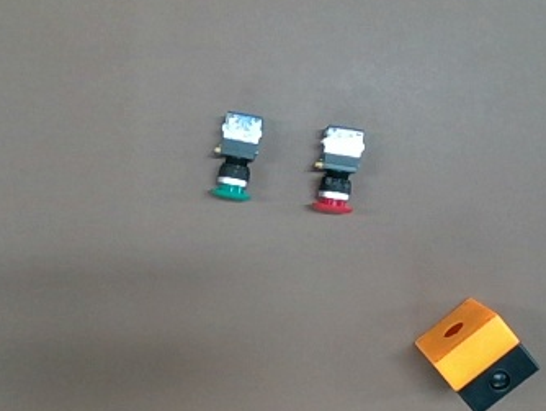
Let me know the depth of point (342,262). (Unit: millimetres)
626 mm
How far does the camera sit from point (156,367)? (Unit: millimetres)
628 mm
how far away is point (487,225) from the camera in this shot
(Unit: millimetres)
626 mm
Camera distance of point (53,41)? (Unit: millimetres)
602 mm
Find the depth of point (93,36). (Unit: millimetres)
603 mm
I'd like to know the distance between point (487,225) and point (540,230). (Unit: millimetres)
51 mm
